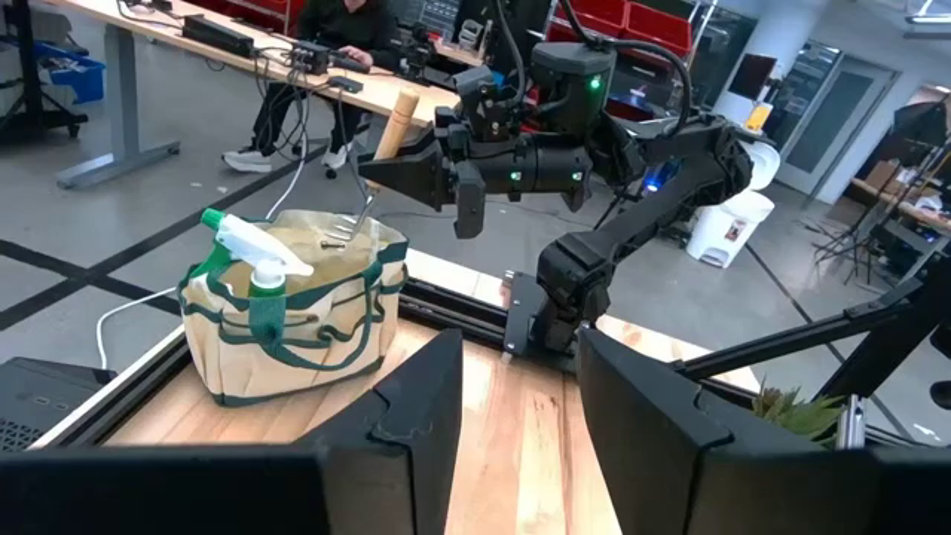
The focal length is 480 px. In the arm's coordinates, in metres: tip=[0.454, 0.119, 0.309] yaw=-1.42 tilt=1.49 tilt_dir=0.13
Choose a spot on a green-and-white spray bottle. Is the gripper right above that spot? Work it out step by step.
Green-and-white spray bottle: at (254, 265)
Where the gripper would land: below the picture
Gap right in the picture ~ -0.162 m
Gap up in the picture ~ 0.268 m
Picture right, in the arm's axes = (cos(yaw), sin(yaw)) = (cos(-1.42), sin(-1.42)) = (0.150, -0.989)
Picture up, in the arm's axes = (-sin(yaw), cos(yaw)) = (0.989, 0.150)
Move = gap right * picture right + gap up * picture up = -0.162 * (0.150, -0.989) + 0.268 * (0.989, 0.150) = (0.241, 0.200) m
New position = tip + move = (0.454, 0.119) + (0.241, 0.200) = (0.695, 0.319) m
Length of the move = sqrt(0.241**2 + 0.200**2) = 0.313 m
Lined up (within 0.02 m)? 0.313 >= 0.02, so no
